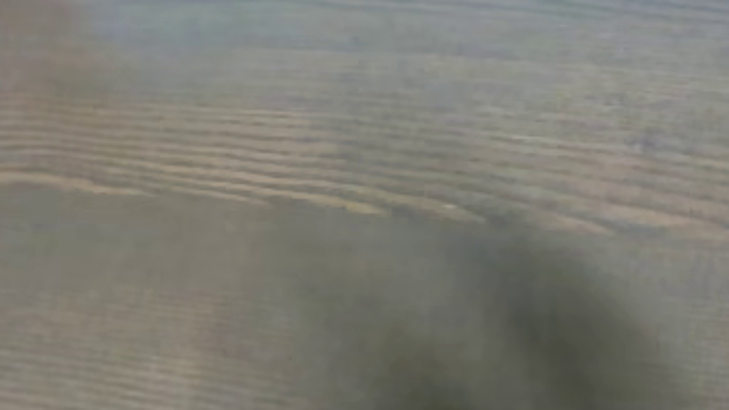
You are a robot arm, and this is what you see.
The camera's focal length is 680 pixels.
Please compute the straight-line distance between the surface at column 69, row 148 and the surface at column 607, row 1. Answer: 39.9 centimetres.
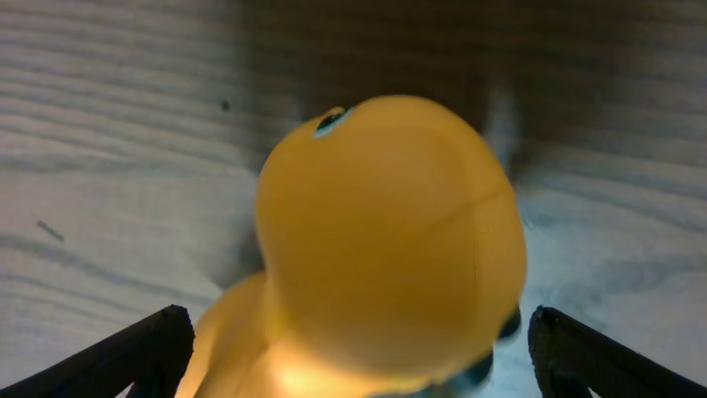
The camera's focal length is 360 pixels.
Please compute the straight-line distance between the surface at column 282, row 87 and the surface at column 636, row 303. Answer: 14.6 centimetres.
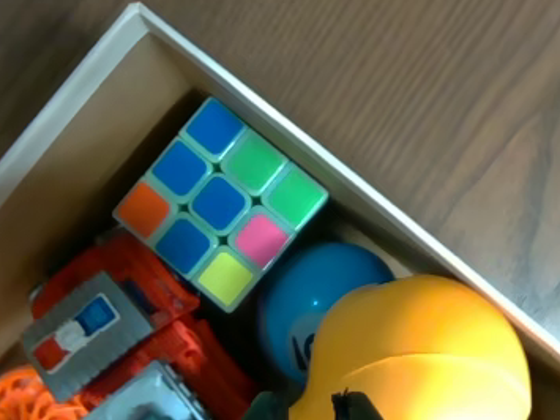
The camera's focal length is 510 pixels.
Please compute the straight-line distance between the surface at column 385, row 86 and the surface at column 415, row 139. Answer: 2.9 centimetres.
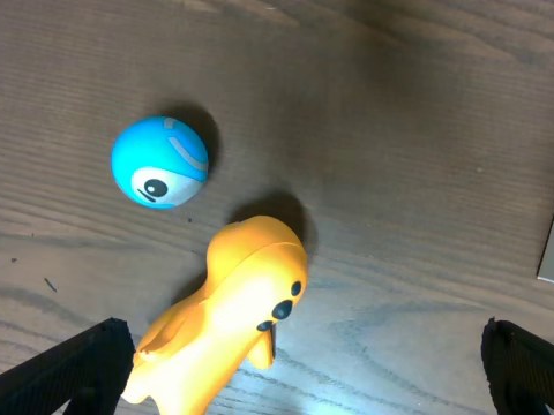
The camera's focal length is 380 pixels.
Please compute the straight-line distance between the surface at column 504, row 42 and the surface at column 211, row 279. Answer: 26.3 centimetres.
